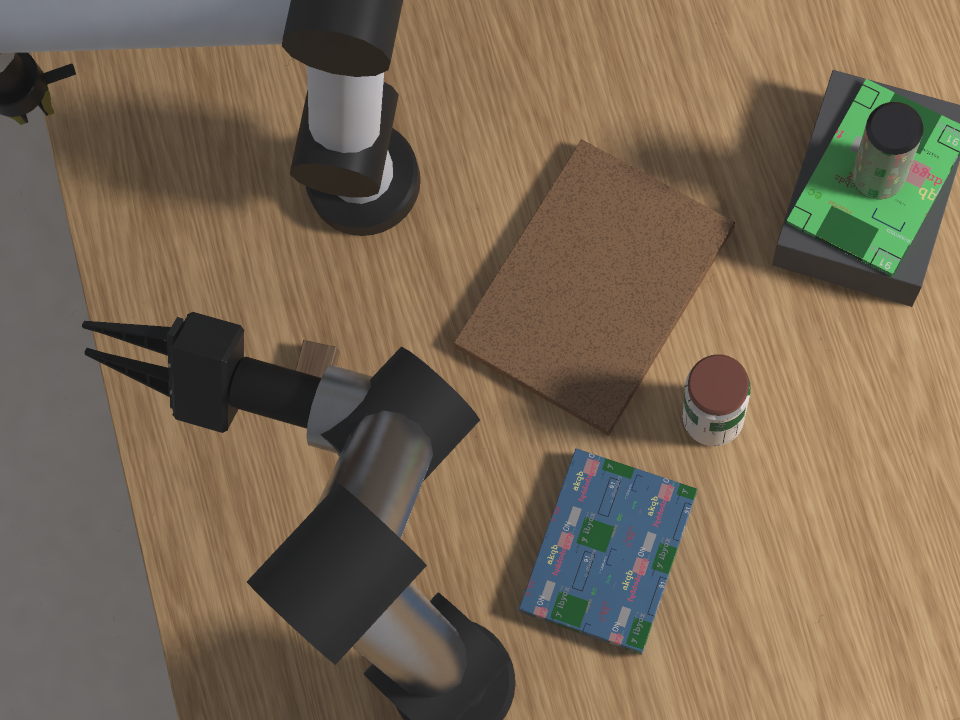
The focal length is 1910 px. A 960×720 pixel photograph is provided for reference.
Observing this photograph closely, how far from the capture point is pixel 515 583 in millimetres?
1925

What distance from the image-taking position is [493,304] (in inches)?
77.89

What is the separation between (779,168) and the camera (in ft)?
6.60

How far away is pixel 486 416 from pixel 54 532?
3.712ft

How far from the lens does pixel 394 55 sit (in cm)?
208.3

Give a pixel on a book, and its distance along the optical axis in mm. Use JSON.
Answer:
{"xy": [862, 215], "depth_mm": 1907}

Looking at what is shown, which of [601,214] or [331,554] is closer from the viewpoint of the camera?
[331,554]

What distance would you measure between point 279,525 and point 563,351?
1.124 feet

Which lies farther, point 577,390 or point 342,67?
point 577,390

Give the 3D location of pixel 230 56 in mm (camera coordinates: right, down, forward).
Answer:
(-275, -334, 2099)

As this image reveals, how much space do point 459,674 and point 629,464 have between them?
0.35 meters

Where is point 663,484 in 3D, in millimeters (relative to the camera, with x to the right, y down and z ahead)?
(184, 125, 1910)

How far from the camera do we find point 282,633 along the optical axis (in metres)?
1.93

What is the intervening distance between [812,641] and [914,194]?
45.7 cm

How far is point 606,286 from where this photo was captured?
6.473ft

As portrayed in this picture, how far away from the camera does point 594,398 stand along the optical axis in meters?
1.94

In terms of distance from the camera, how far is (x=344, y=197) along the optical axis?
6.543 ft
